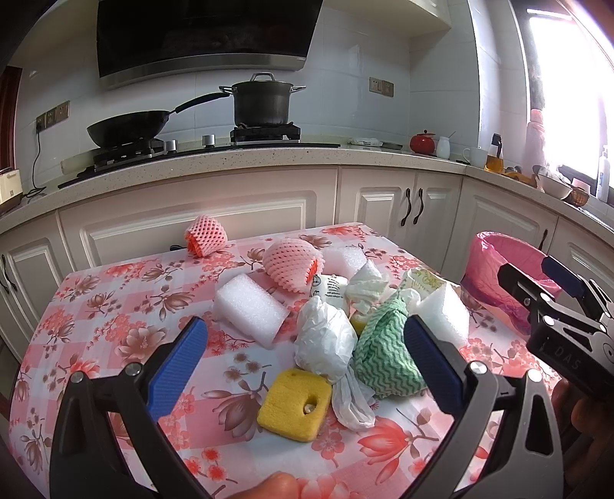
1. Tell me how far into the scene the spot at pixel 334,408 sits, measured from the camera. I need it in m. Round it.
around 0.18m
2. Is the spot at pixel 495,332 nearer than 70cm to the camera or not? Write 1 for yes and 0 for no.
1
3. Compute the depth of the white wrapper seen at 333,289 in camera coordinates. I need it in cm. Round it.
around 29cm
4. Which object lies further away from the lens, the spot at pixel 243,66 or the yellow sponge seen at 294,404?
the spot at pixel 243,66
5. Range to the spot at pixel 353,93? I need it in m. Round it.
around 1.02m
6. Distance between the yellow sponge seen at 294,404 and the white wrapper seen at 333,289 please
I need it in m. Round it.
around 0.15m
